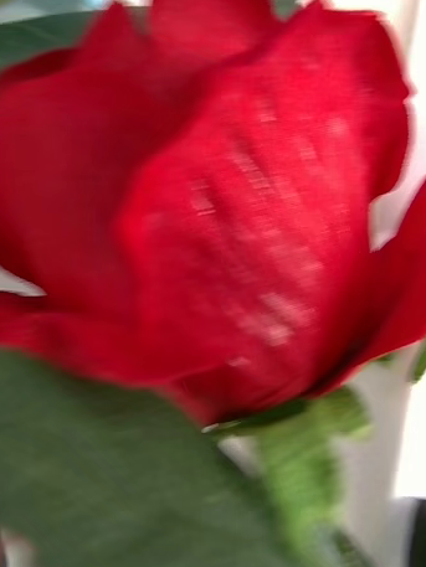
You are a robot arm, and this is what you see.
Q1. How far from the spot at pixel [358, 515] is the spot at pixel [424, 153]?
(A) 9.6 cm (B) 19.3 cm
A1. A

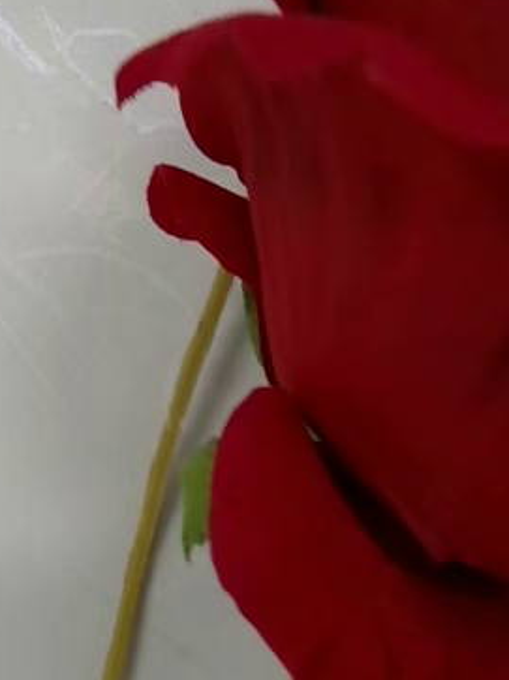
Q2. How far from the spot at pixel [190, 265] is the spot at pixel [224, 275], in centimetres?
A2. 0.6 cm

